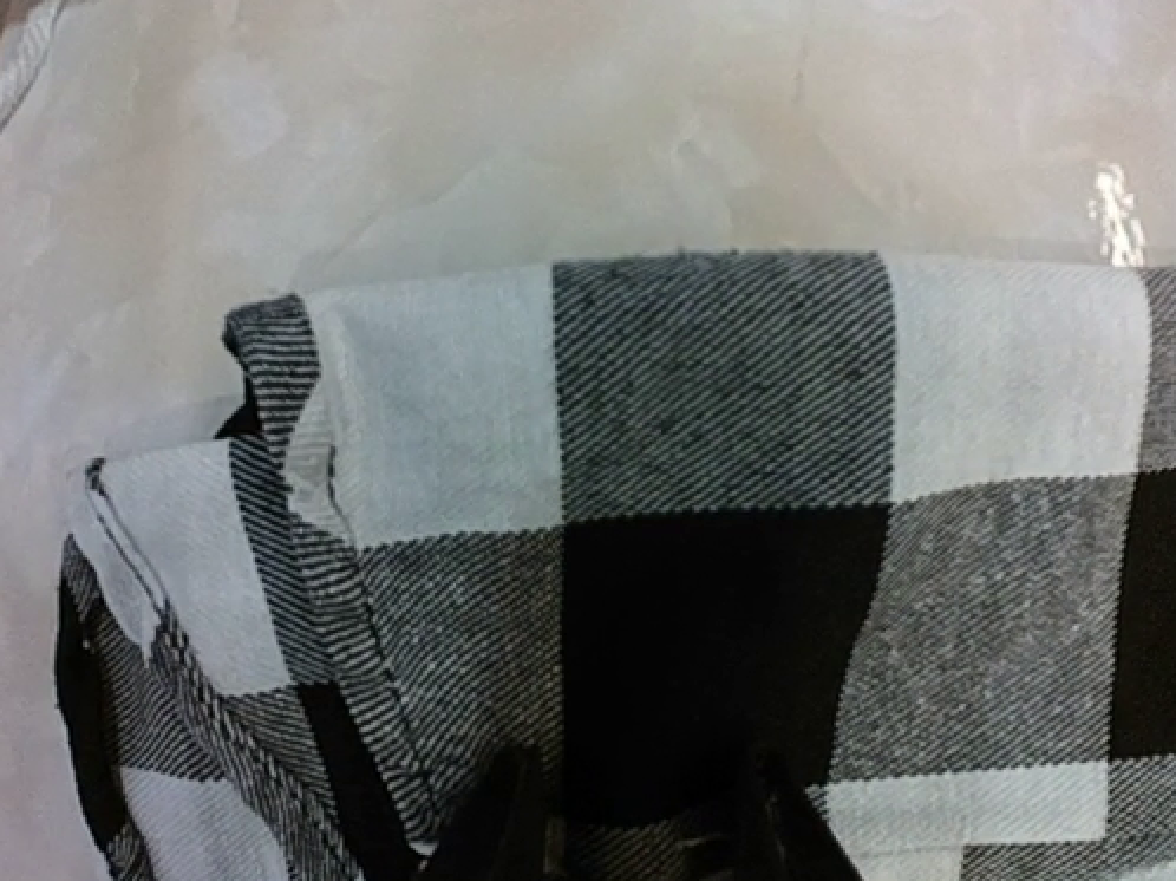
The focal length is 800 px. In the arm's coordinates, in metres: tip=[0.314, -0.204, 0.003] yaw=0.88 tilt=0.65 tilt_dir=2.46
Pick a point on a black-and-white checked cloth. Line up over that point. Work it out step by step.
Black-and-white checked cloth: pixel (1023, 546)
Spot straight below the gripper: (639, 786)
Offset right in the picture ≈ 0.048 m
Offset up in the picture ≈ 0.030 m
Picture right, in the arm's axes = (cos(yaw), sin(yaw)) = (cos(0.88), sin(0.88)) = (0.637, 0.771)
Picture up, in the arm's axes = (-sin(yaw), cos(yaw)) = (-0.771, 0.637)
Move = offset right * picture right + offset up * picture up = 0.048 * (0.637, 0.771) + 0.030 * (-0.771, 0.637) = (0.007, 0.056) m
Goal = tip + move = (0.314, -0.204) + (0.007, 0.056) = (0.321, -0.148) m
Distance to move = sqrt(0.007^2 + 0.056^2) = 0.056 m
Lined up before moving (within 0.02 m)? 0.056 >= 0.02, so no
